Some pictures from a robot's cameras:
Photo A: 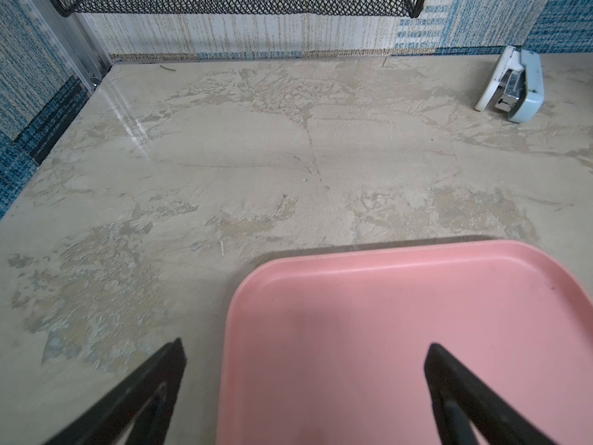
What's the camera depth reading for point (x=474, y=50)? 359 mm
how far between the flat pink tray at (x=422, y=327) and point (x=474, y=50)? 417 mm
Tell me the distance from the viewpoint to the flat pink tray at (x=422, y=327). 144 mm
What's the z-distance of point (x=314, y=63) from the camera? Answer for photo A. 319 mm
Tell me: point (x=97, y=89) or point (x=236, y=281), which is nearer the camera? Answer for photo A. point (x=236, y=281)
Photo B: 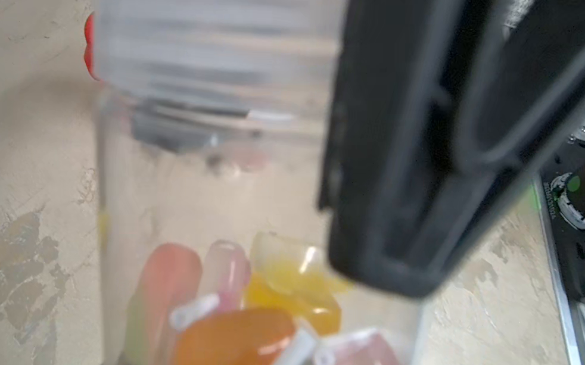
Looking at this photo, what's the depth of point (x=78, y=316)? 268 mm
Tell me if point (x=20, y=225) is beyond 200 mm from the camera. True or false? true
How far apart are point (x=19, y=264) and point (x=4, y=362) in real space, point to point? 60 mm
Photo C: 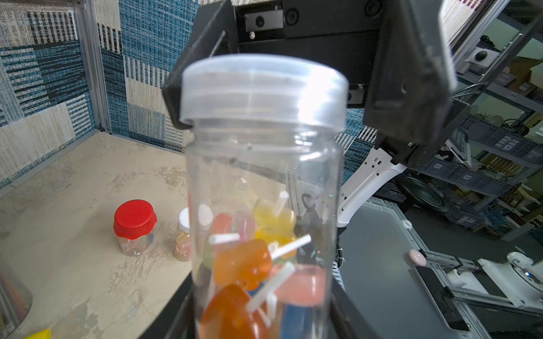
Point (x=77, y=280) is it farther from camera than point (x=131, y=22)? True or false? false
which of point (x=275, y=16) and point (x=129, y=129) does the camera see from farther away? point (x=129, y=129)
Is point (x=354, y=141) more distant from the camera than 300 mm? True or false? true
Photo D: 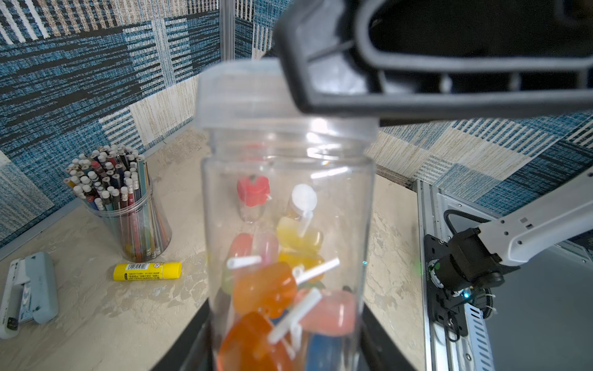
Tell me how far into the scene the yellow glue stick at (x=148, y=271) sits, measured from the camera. 338 mm
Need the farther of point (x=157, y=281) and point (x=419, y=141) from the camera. point (x=419, y=141)
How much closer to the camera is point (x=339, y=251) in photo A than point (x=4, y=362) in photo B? 64 mm
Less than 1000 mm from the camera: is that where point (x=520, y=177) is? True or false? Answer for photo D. true
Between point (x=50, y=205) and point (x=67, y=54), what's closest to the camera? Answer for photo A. point (x=50, y=205)
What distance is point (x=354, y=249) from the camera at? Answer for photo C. 617 mm
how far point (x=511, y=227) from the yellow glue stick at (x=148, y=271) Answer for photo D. 581 mm
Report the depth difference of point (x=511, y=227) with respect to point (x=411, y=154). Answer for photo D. -311 mm
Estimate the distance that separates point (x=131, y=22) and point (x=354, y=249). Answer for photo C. 917 mm
